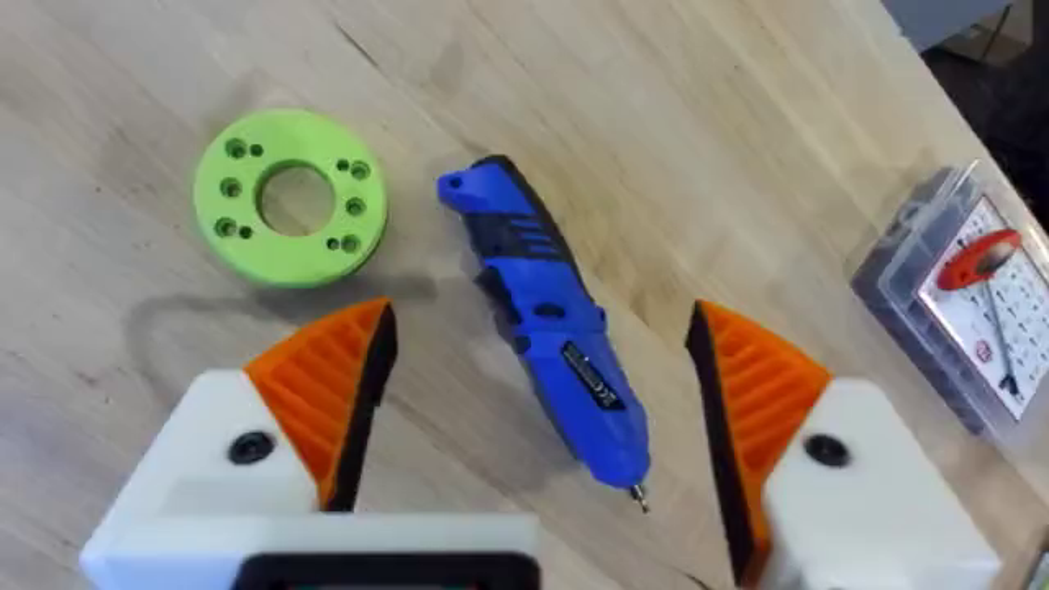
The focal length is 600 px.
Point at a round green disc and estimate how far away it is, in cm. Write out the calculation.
Pixel: (282, 138)
Endpoints: (290, 110), (290, 285)
Size in pixels = 285 - 110 = 175 px
Real size: about 8.7 cm
Distance from the camera = focal length * real size / size in pixels = 600 * 8.7 / 175 = 29.8 cm
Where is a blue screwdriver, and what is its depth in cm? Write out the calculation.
Pixel: (530, 279)
Endpoints: (520, 356), (604, 312)
Size in pixels = sqrt((604 - 520)^2 + (356 - 312)^2) = 95 px
Real size: about 5.0 cm
Distance from the camera = focal length * real size / size in pixels = 600 * 5.0 / 95 = 31.6 cm
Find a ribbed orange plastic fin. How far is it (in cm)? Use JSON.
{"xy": [762, 382], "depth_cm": 16.7}
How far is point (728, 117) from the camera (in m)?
0.407
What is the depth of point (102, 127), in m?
0.284
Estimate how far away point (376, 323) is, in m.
0.186
